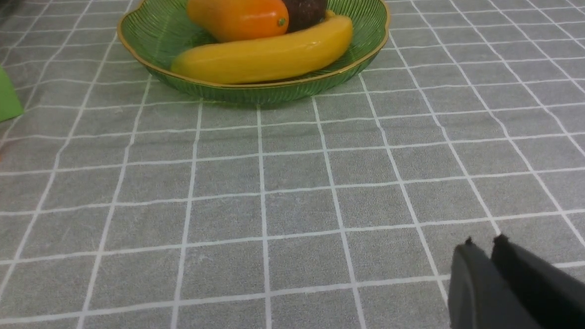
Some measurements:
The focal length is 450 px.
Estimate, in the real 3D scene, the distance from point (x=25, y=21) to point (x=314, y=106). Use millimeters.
363 mm.
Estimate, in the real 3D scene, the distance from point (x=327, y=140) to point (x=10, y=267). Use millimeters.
221 mm.
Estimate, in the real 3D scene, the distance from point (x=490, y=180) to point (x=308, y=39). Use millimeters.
196 mm.
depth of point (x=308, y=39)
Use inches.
15.7 in.
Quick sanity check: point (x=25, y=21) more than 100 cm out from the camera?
No.
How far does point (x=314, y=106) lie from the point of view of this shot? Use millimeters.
382 mm.
